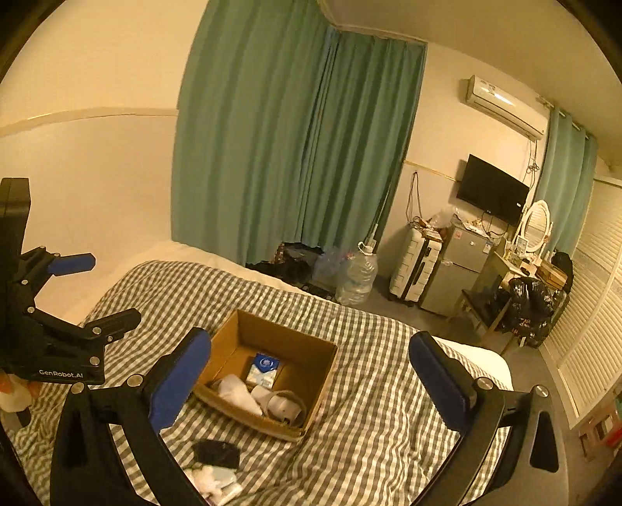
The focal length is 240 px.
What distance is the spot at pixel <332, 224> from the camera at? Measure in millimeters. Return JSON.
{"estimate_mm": 2380}

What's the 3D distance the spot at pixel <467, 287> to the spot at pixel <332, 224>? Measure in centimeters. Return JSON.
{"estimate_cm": 143}

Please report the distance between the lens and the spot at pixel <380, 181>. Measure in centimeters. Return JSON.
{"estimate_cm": 209}

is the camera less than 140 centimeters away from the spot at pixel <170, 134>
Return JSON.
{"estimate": true}

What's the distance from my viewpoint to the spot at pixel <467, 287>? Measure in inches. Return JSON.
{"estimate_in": 68}

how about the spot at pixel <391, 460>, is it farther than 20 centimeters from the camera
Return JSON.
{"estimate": true}

